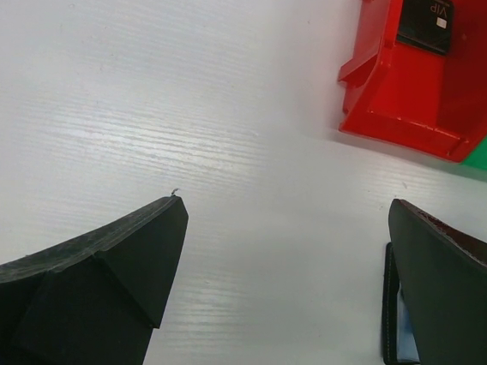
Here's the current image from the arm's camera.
In a straight line, how far is the black card at (427, 13) from the fingertips? No need to be exact. Reply in plain English.
Answer:
The black card at (427, 13) lies roughly 297 mm from the fingertips.
